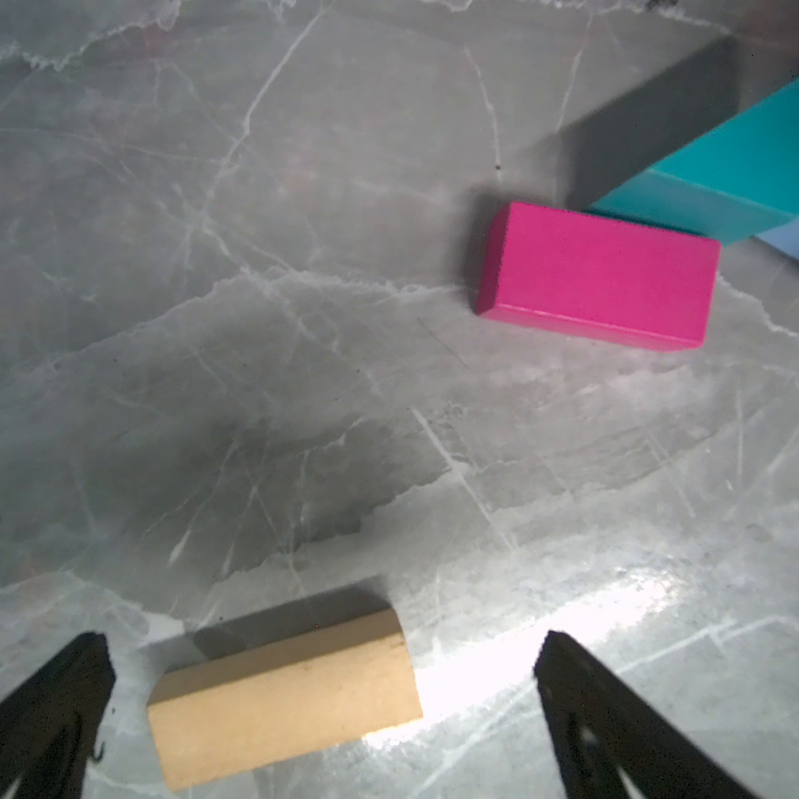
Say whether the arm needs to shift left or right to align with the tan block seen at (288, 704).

Left, as far as I can tell.

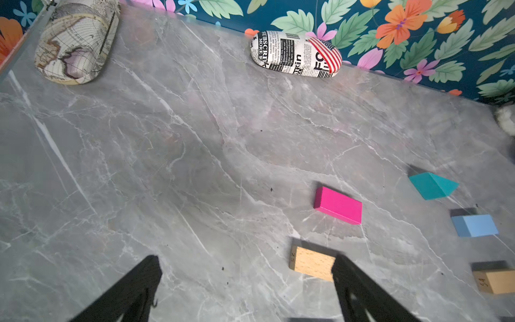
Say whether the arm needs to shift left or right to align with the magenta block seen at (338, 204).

Right, as far as I can tell.

